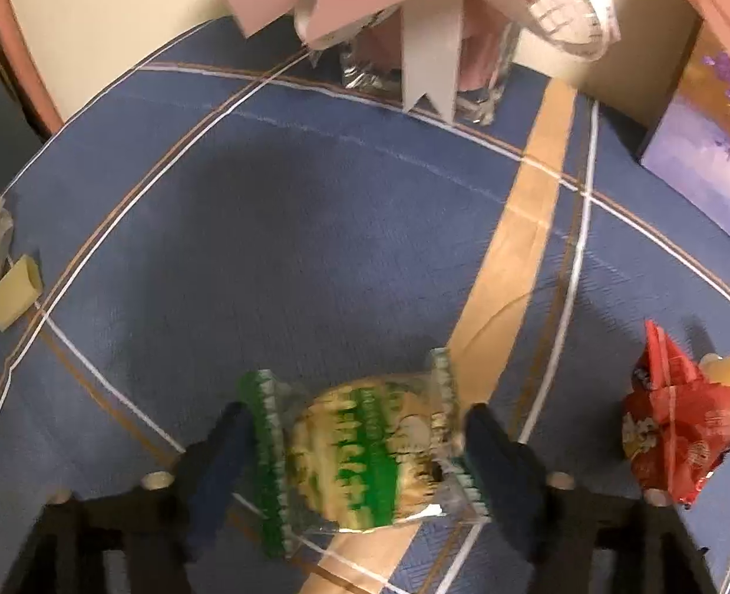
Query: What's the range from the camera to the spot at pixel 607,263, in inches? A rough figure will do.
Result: 6
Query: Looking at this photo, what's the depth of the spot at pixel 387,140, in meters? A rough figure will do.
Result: 0.20
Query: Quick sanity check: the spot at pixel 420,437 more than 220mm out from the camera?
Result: nope
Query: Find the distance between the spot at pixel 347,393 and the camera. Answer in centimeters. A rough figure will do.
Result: 11
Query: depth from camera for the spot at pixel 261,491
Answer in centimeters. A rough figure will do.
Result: 11
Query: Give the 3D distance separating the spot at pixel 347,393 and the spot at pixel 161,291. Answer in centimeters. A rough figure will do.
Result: 10
